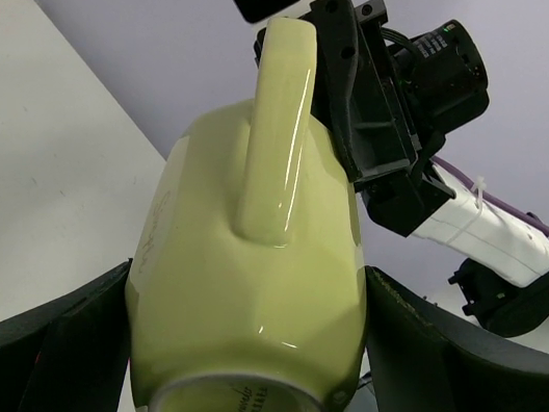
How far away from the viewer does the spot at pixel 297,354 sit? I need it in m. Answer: ~0.095 m.
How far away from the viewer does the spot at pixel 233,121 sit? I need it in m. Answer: ~0.140 m.
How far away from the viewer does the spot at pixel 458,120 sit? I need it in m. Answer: ~0.309 m.
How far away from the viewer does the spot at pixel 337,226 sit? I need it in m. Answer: ~0.122 m.
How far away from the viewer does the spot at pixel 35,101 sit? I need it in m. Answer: ~0.575 m.
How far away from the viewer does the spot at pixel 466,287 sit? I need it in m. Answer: ~0.507 m.
